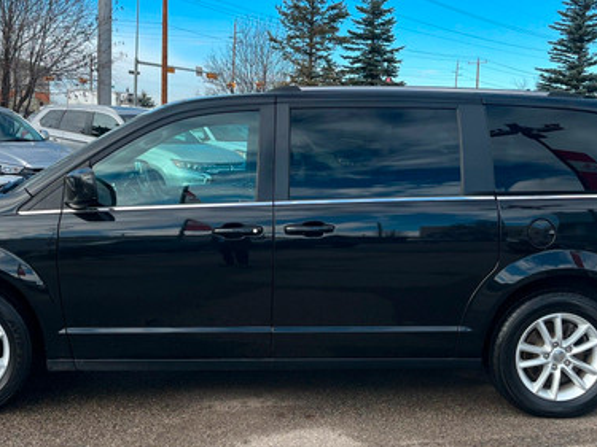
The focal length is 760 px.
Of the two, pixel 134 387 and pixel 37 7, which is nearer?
pixel 134 387

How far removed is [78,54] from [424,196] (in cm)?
1647

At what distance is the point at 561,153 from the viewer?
14.2 ft

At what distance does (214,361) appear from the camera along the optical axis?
4134 mm

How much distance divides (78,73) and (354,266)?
55.1 feet

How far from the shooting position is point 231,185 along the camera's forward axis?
4105 millimetres

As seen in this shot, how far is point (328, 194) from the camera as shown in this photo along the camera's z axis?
4091mm

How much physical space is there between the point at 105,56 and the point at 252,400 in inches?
660

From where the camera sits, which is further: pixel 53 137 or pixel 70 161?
pixel 53 137

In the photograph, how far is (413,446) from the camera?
390 centimetres

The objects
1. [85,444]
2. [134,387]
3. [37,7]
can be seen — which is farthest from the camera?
[37,7]

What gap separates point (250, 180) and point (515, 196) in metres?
1.45

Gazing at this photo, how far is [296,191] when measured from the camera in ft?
13.4

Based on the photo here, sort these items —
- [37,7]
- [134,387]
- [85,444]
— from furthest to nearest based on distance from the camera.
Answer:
[37,7]
[134,387]
[85,444]

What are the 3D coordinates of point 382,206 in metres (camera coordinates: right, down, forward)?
(0.45, -0.10, 4.09)

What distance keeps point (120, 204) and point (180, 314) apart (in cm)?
67

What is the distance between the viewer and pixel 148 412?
4.21 m

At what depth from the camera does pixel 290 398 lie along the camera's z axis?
4.51m

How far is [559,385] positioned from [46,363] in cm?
284

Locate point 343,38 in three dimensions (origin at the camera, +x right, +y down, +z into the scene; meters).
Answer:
(2.73, -11.36, 46.36)

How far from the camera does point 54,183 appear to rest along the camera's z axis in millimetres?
4034

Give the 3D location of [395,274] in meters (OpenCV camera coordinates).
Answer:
(0.52, 0.27, 4.09)
